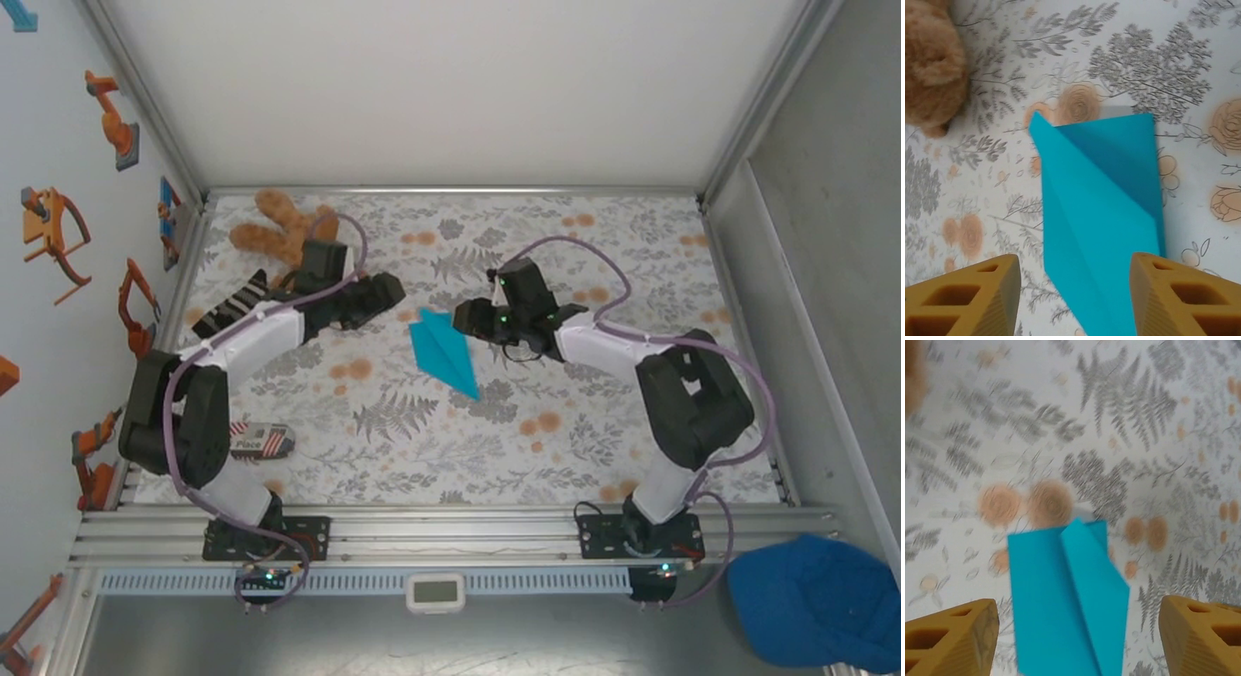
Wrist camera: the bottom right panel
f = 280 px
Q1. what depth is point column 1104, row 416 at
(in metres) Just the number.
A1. 0.253

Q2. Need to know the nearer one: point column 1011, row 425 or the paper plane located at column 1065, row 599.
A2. point column 1011, row 425

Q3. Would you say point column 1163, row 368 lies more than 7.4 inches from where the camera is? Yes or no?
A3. Yes.

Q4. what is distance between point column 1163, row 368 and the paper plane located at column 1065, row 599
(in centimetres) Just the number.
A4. 27.4

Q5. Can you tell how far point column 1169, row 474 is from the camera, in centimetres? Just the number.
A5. 32.3

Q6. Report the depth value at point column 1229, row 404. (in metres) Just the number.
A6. 0.433

